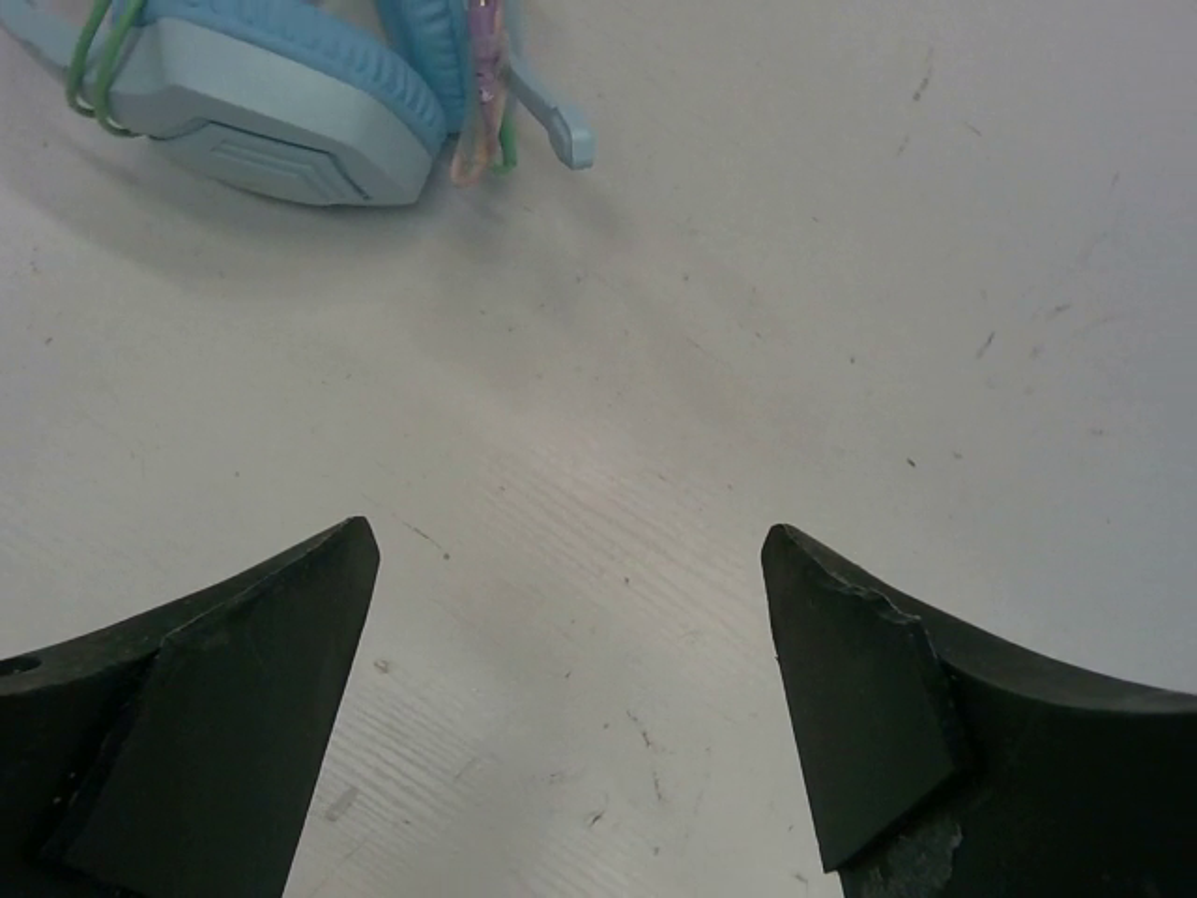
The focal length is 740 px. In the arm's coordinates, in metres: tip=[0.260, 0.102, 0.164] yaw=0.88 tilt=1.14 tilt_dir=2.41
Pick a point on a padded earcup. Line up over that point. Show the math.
Padded earcup: at (292, 28)
Where the gripper would land: (549, 591)
Gap right in the image ≈ -0.091 m
Gap up in the image ≈ 0.173 m
Image right, in the arm's axes = (cos(yaw), sin(yaw)) = (cos(0.88), sin(0.88)) = (0.637, 0.771)
Image up, in the arm's axes = (-sin(yaw), cos(yaw)) = (-0.771, 0.637)
Move = gap right × image right + gap up × image up = -0.091 × (0.637, 0.771) + 0.173 × (-0.771, 0.637) = (-0.191, 0.040) m
Goal = tip + move = (0.260, 0.102) + (-0.191, 0.040) = (0.069, 0.142) m
Length of the move = √((-0.191)² + 0.040²) = 0.195 m
Lined up to begin with (within 0.02 m)? 0.195 ≥ 0.02, so no
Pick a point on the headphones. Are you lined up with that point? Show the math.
Headphones: at (281, 101)
Where the gripper would land: (549, 591)
Gap right in the image ≈ -0.095 m
Gap up in the image ≈ 0.152 m
Image right, in the arm's axes = (cos(yaw), sin(yaw)) = (cos(0.88), sin(0.88)) = (0.637, 0.771)
Image up, in the arm's axes = (-sin(yaw), cos(yaw)) = (-0.771, 0.637)
Move = gap right × image right + gap up × image up = -0.095 × (0.637, 0.771) + 0.152 × (-0.771, 0.637) = (-0.178, 0.024) m
Goal = tip + move = (0.260, 0.102) + (-0.178, 0.024) = (0.082, 0.126) m
Length of the move = √((-0.178)² + 0.024²) = 0.180 m
Lined up (within 0.02 m)? 0.180 ≥ 0.02, so no
